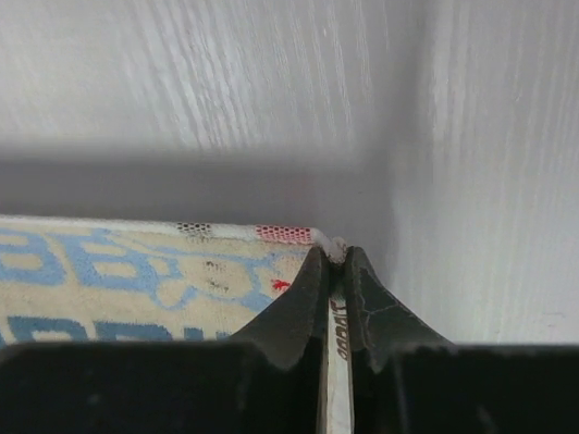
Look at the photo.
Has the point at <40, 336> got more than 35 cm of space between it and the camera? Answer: No.
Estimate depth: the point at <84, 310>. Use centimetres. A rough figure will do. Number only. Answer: 20
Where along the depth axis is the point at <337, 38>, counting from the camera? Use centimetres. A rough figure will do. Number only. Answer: 14
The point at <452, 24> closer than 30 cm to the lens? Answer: Yes.
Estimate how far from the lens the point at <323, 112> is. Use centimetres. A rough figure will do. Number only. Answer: 15
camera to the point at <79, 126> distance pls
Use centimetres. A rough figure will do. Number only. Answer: 16
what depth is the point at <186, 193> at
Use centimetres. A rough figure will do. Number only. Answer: 17
